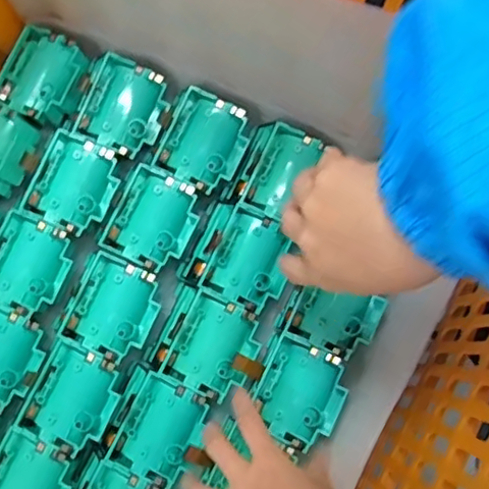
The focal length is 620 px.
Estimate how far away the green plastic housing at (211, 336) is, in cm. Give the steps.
Opposite edges: (232, 302), (192, 388)
True span: about 7.5 cm
Span in the image = sqrt((232 - 192)^2 + (388 - 302)^2) = 95 px
Distance = focal length * true span / span in the image = 620 * 7.5 / 95 = 48.9 cm
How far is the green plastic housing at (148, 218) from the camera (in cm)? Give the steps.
Opposite edges: (174, 177), (131, 262)
True span: about 7.7 cm
Span in the image = sqrt((174 - 131)^2 + (262 - 177)^2) = 95 px
Distance = focal length * true span / span in the image = 620 * 7.7 / 95 = 50.3 cm
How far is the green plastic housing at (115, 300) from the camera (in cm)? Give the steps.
Opposite edges: (133, 263), (90, 349)
True span: about 7.6 cm
Span in the image = sqrt((133 - 90)^2 + (349 - 263)^2) = 96 px
Distance = focal length * true span / span in the image = 620 * 7.6 / 96 = 49.1 cm
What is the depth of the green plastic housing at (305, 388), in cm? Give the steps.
Opposite edges: (329, 351), (286, 452)
True span: about 8.4 cm
Span in the image = sqrt((329 - 286)^2 + (452 - 351)^2) = 110 px
Distance = focal length * true span / span in the image = 620 * 8.4 / 110 = 47.3 cm
